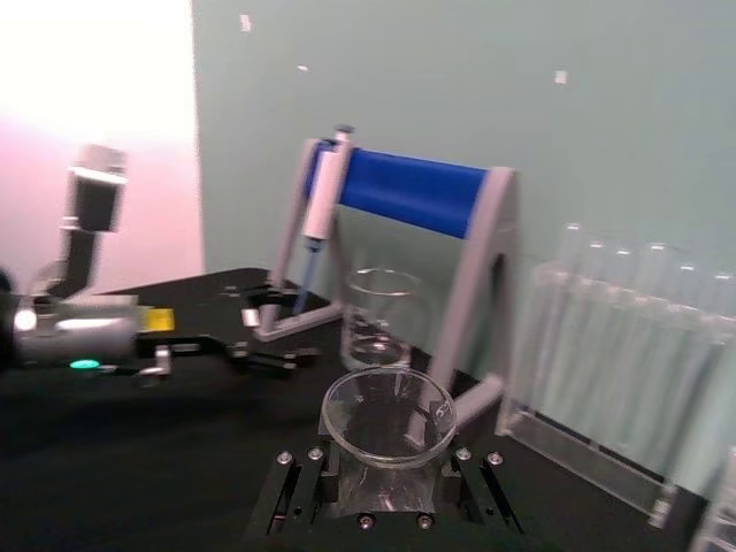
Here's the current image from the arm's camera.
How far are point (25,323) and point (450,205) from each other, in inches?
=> 14 inches
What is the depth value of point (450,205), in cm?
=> 44 centimeters
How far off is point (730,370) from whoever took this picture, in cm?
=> 38 centimeters
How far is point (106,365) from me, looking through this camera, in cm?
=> 36 centimeters
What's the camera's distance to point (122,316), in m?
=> 0.35 meters
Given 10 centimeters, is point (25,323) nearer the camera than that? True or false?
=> false
